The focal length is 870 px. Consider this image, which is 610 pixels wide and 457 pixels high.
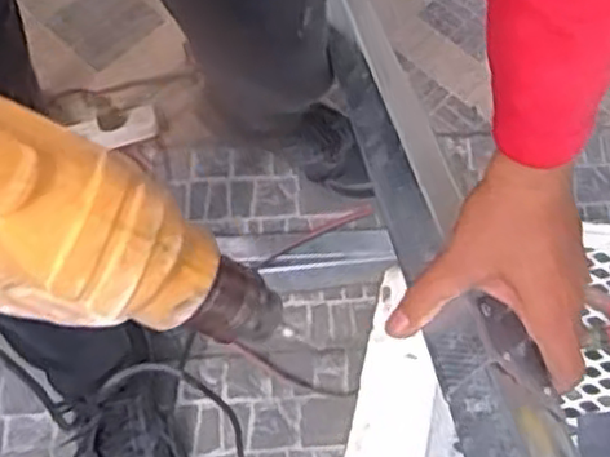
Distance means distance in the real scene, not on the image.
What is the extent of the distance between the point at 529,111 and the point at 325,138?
0.83 metres

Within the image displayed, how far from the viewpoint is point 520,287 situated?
470mm

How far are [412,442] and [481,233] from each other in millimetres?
179

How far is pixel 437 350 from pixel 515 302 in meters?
0.05

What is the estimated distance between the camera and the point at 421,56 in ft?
4.39

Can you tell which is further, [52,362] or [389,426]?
[52,362]

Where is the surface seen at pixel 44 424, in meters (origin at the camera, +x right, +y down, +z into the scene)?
(-0.309, 0.231, 1.150)

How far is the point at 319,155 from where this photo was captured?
4.038 feet

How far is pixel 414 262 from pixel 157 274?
24.5cm

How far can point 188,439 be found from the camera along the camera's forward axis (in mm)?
1133

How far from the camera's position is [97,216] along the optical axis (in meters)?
0.31

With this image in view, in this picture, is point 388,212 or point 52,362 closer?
point 388,212

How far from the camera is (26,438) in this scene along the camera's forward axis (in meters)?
1.15

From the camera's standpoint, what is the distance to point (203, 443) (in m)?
1.13

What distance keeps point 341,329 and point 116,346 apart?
31.5 cm

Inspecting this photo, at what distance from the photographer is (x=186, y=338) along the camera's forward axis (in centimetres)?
117.7

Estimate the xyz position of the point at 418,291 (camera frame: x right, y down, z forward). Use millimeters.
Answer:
(64, 34, 489)

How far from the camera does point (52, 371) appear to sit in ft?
3.33

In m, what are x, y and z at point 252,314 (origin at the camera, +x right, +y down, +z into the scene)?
(-0.020, 0.034, 0.370)

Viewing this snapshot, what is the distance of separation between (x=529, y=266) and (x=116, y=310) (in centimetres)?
23.0
